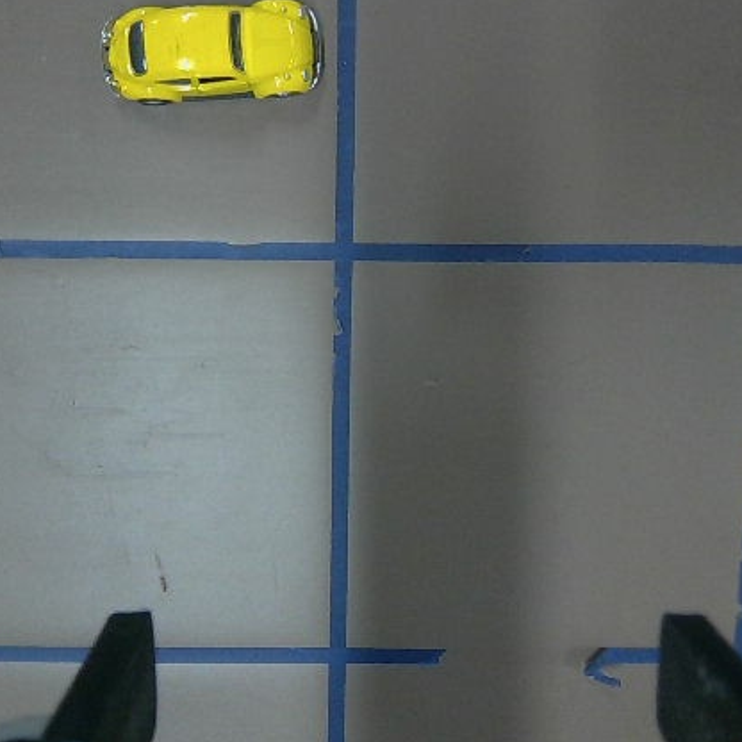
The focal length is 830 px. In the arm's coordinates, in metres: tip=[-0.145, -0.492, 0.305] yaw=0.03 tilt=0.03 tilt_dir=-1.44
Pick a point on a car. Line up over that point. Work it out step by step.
Car: pixel (166, 56)
Where the gripper would land: (357, 366)
Gap right in the picture ≈ -0.096 m
Gap up in the picture ≈ 0.165 m
Picture right, in the arm's axes = (cos(yaw), sin(yaw)) = (cos(0.03), sin(0.03)) = (1.000, 0.030)
Picture up, in the arm's axes = (-sin(yaw), cos(yaw)) = (-0.030, 1.000)
Move = gap right × picture right + gap up × picture up = -0.096 × (1.000, 0.030) + 0.165 × (-0.030, 1.000) = (-0.101, 0.162) m
Target = tip + move = (-0.145, -0.492) + (-0.101, 0.162) = (-0.246, -0.330) m
Distance to move = √((-0.101)² + 0.162²) = 0.191 m
Lined up before the move (within 0.02 m)? 0.191 ≥ 0.02, so no
